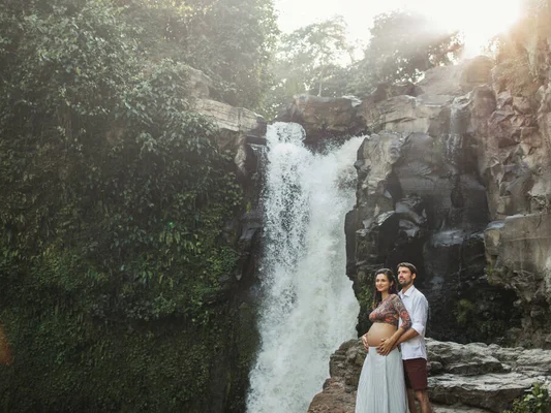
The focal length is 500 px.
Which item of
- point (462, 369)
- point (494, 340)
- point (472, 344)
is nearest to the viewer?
point (462, 369)

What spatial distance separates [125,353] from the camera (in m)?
12.5

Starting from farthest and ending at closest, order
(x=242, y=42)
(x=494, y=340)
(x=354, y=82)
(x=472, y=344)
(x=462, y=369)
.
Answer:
(x=354, y=82) > (x=242, y=42) > (x=494, y=340) > (x=472, y=344) > (x=462, y=369)

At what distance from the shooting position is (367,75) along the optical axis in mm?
26082

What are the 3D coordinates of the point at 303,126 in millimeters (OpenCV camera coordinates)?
(1032, -2970, 18711)

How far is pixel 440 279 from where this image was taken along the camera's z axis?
12.4 m

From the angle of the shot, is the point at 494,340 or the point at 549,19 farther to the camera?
the point at 494,340

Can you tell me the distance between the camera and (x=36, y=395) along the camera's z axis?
12060 mm

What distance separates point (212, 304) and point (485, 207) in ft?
24.5

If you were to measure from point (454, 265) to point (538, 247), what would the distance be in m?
2.53

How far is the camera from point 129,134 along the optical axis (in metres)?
13.3

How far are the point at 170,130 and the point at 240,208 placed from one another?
2.92 m

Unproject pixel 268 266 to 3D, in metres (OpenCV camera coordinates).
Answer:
(-0.20, 1.68, 14.04)

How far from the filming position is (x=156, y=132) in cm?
1363

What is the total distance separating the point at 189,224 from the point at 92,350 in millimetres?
3959

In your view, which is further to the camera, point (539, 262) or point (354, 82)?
point (354, 82)

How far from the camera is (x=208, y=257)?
13.4 metres

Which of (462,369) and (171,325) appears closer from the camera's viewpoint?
(462,369)

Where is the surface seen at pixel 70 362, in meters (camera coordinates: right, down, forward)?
(-5.01, 3.83, 12.32)

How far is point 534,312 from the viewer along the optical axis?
10.3 meters

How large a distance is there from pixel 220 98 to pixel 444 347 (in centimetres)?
1242

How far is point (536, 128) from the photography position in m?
11.1

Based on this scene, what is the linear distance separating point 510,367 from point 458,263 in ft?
18.8
